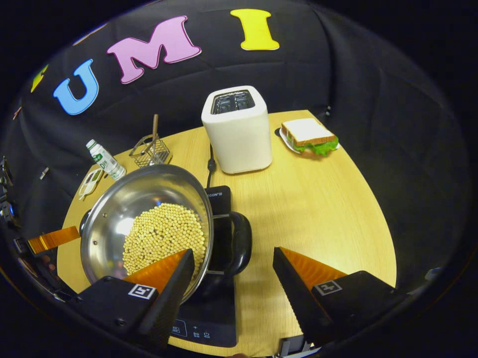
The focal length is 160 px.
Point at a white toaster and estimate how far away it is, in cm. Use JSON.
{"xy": [237, 130], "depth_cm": 28.3}
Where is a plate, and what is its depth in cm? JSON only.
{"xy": [287, 141], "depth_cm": 40.3}
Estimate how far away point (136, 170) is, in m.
0.273
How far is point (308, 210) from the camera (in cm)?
28.0
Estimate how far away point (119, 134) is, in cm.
68.5
